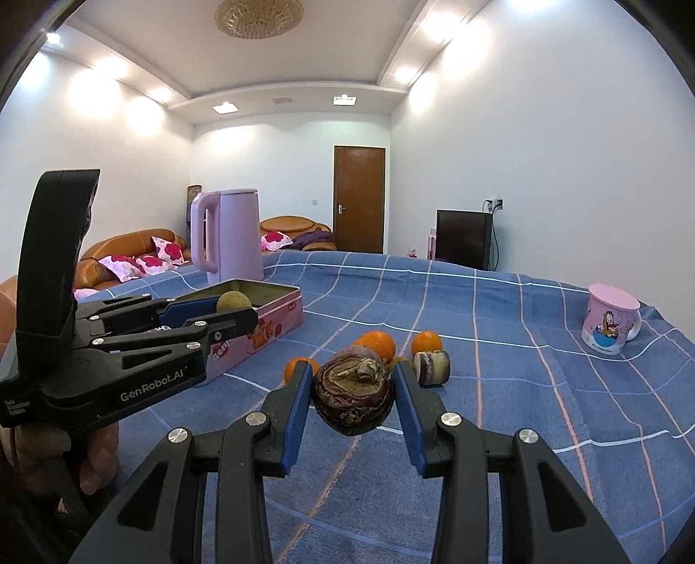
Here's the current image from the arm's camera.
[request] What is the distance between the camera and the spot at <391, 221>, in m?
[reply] 4.29 metres
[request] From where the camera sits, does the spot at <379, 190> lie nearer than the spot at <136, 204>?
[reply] Nope
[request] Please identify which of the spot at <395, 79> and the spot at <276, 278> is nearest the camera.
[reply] The spot at <276, 278>
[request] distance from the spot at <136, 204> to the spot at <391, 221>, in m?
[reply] 3.90 metres
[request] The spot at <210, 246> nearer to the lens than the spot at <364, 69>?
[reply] Yep
